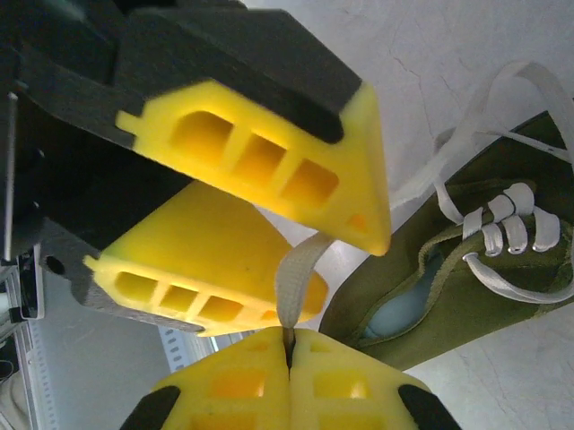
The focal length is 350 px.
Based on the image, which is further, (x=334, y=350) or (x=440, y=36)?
(x=440, y=36)

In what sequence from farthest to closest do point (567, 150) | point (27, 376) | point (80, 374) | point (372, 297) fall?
point (27, 376)
point (80, 374)
point (372, 297)
point (567, 150)

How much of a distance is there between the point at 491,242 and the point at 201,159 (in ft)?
0.560

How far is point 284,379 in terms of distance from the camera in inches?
2.60

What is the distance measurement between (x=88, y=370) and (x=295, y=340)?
585 mm

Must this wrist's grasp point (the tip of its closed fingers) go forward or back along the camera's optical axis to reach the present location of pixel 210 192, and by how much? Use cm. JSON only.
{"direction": "forward", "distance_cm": 2.9}

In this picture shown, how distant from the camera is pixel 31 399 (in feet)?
2.125

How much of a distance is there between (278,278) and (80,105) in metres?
0.063

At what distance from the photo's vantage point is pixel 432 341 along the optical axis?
0.707 ft

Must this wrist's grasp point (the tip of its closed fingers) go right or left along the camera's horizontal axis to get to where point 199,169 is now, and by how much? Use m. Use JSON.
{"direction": "left", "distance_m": 0.018}

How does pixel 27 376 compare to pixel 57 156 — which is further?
pixel 27 376

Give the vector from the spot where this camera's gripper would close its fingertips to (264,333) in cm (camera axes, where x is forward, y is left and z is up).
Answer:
(-0.7, 0.6, 0.6)

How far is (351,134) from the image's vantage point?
0.063 metres

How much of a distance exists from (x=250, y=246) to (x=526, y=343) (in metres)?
0.219

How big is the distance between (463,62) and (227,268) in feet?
0.808

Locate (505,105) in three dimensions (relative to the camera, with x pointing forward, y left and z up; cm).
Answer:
(23.8, -15.2, 7.6)

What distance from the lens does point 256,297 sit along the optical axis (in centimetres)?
9.9

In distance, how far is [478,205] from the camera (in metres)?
0.208

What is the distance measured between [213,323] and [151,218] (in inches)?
1.41

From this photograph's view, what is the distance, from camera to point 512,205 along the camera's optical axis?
18.2 cm

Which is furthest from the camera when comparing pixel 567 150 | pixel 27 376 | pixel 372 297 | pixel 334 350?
pixel 27 376

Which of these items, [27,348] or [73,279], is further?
[27,348]

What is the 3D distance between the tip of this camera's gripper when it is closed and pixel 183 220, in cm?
4.8

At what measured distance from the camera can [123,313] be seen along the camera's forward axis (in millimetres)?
101

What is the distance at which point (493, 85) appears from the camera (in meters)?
0.242

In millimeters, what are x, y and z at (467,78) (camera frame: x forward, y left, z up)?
(252, -133, 99)

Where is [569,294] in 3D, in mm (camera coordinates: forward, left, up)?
(172, -141, -38)
